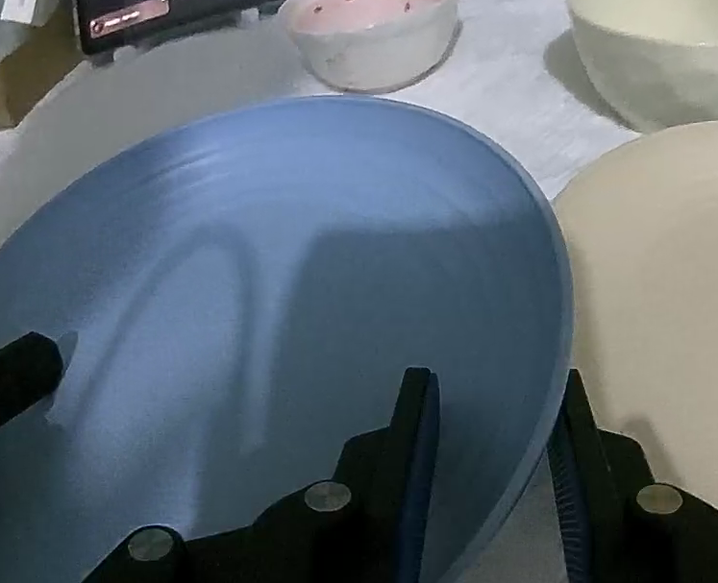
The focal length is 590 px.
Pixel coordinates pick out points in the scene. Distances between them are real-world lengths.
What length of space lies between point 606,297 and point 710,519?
0.142m

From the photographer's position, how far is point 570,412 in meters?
0.096

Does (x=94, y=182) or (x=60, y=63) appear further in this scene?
(x=60, y=63)

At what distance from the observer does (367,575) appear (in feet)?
0.232

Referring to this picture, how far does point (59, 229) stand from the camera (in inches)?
7.67

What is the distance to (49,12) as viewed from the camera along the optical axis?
1.560 ft

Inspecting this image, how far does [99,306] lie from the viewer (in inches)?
7.59

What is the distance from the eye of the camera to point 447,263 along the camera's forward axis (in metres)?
0.157

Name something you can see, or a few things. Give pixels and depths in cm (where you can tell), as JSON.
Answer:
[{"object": "blue plate", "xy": [247, 312], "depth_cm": 18.3}, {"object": "cream bowl", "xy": [676, 44], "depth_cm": 20.4}, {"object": "pink-lined bowl", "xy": [372, 24]}]

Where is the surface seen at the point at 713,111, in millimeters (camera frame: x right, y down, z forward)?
(163, -83, 229)

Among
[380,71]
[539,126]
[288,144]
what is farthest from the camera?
[380,71]

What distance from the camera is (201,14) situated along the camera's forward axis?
19.24 inches

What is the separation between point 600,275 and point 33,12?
1.706 feet

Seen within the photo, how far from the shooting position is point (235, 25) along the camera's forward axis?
497 mm

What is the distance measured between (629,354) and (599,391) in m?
0.018

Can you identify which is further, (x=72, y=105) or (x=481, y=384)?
(x=72, y=105)

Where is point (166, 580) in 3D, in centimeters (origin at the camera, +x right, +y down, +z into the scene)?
(-2.6, 3.7, 6.8)

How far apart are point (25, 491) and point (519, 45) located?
0.368m
